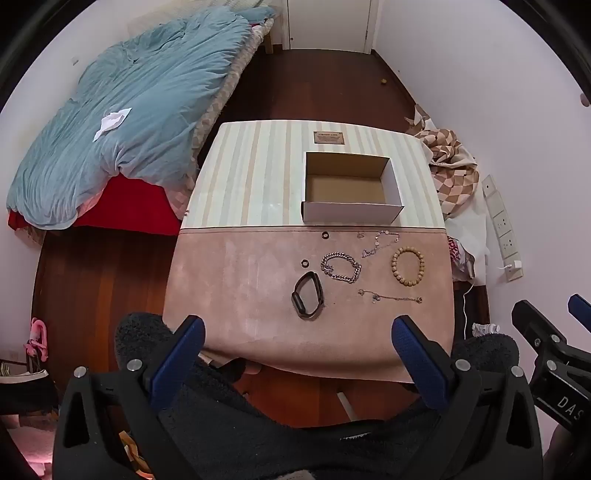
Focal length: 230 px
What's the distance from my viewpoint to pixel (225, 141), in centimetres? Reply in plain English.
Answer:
Seen from the camera, pixel (225, 141) lies at a depth of 52 centimetres.
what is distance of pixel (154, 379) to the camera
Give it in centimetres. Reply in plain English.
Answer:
In this image, the depth of pixel (154, 379) is roughly 6 centimetres.
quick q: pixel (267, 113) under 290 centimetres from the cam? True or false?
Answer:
true
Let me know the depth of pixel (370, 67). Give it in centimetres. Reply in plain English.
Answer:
Measured from the camera, pixel (370, 67) is 152 centimetres away.
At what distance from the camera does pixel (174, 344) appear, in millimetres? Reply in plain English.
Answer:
In this image, the depth of pixel (174, 344) is roughly 79 millimetres.
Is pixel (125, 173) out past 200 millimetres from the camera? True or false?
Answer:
true
